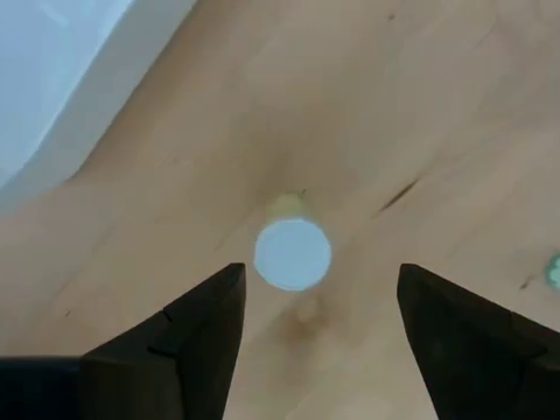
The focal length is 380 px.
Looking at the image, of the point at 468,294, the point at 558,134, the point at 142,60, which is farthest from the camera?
the point at 558,134

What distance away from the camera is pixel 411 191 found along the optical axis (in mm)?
189

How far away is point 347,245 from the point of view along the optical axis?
0.20m

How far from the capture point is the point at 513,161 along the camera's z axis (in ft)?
0.61

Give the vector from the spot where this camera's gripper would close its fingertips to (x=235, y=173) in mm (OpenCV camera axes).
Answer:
(-34, -38, 76)

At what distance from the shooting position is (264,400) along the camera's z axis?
216 millimetres

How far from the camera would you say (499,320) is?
0.219ft

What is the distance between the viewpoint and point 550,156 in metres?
0.18

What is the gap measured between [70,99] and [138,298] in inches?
4.39

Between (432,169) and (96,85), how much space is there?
0.498 ft

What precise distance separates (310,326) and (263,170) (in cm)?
8.8

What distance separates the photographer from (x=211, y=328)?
0.07 meters

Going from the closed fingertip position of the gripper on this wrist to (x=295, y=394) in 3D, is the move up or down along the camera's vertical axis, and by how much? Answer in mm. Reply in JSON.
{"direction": "down", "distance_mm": 86}

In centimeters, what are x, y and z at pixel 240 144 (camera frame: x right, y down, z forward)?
(-1.9, -3.2, 18.2)

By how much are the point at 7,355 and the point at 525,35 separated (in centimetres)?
31.0

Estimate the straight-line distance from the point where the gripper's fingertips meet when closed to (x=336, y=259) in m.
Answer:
0.09

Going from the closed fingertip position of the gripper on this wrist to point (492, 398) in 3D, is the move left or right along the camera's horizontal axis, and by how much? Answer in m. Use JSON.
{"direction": "right", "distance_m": 0.023}

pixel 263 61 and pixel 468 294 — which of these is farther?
pixel 263 61

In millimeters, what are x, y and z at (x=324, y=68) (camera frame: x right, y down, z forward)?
(21, -65, 175)

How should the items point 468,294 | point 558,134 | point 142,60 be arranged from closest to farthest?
1. point 468,294
2. point 142,60
3. point 558,134

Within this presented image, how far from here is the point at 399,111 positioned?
17.9 centimetres

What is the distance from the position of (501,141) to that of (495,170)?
14mm

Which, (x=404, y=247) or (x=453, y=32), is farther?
(x=404, y=247)

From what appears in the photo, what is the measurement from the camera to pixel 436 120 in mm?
181

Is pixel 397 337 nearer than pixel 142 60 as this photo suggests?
No

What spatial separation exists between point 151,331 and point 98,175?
0.462ft

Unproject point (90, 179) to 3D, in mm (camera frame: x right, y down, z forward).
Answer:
(-92, -15, 185)
